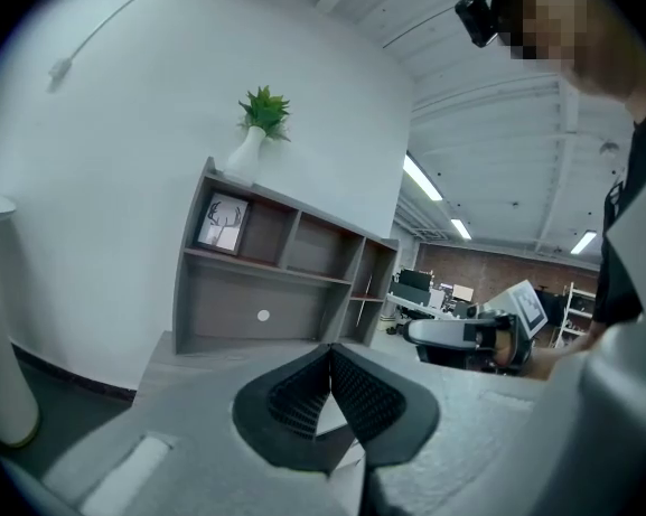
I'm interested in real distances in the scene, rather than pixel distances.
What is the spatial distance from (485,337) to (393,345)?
10.148ft

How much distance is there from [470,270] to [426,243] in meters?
1.777

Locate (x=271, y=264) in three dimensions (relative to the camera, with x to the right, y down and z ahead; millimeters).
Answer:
(-181, 23, 583)

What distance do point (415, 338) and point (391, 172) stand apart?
41.96 inches

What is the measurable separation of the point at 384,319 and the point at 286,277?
357.7 centimetres

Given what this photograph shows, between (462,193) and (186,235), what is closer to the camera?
(186,235)

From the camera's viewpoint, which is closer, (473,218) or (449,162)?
(449,162)

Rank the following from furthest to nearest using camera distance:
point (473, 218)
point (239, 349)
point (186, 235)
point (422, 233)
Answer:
1. point (422, 233)
2. point (473, 218)
3. point (239, 349)
4. point (186, 235)

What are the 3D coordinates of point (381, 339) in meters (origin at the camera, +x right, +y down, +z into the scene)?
(1.045, 1.492, 2.772)

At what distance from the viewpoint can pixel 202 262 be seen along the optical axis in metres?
0.523

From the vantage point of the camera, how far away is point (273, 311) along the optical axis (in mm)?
692

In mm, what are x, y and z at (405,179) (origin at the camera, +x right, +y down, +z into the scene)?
(1546, -1498, 2819)

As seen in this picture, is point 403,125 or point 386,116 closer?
point 386,116

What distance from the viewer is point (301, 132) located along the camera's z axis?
25.04 inches

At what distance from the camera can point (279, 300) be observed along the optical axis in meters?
0.698

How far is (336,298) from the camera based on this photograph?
0.772 meters

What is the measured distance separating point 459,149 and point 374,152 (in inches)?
72.79

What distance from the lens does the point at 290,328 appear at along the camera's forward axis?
0.742 metres

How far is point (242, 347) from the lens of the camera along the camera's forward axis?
0.575 meters

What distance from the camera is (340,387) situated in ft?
0.297

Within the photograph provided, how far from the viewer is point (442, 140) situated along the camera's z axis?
62.89 inches

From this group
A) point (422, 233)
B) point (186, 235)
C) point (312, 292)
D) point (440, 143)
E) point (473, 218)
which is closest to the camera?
point (186, 235)

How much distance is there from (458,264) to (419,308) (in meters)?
3.430
